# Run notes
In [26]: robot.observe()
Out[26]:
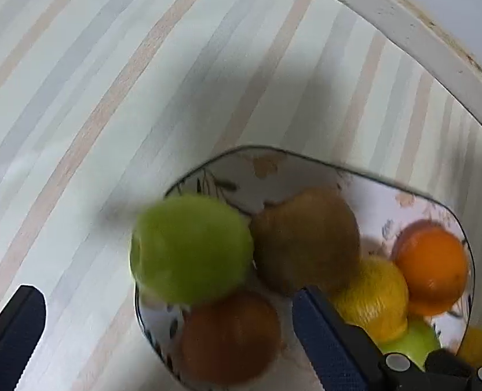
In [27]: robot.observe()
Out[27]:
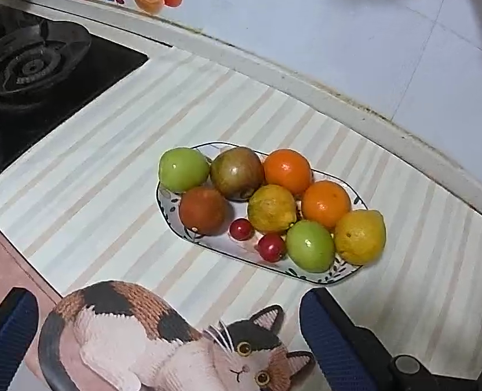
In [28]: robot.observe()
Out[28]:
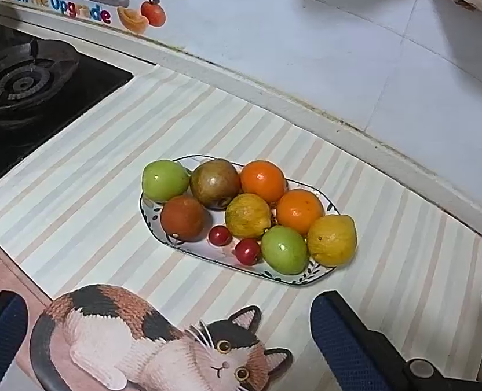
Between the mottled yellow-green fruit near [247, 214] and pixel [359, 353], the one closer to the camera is pixel [359, 353].
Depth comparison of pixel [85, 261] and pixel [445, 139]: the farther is pixel [445, 139].
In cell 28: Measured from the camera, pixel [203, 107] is 625 millimeters away.
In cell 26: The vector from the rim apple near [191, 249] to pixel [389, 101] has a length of 233 millimeters.
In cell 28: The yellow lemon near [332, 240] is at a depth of 404 millimeters.
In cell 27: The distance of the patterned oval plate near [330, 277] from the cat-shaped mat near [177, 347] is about 191 millimeters.
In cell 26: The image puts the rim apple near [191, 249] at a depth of 155 millimeters.
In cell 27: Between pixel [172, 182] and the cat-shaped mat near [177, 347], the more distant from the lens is pixel [172, 182].
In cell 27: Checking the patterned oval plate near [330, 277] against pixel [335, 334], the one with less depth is pixel [335, 334].
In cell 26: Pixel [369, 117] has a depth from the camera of 281 millimeters.
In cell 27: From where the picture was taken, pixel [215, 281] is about 406 millimeters away.
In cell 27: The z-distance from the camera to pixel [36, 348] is 324 millimeters.
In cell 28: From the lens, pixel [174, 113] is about 607 millimeters away.
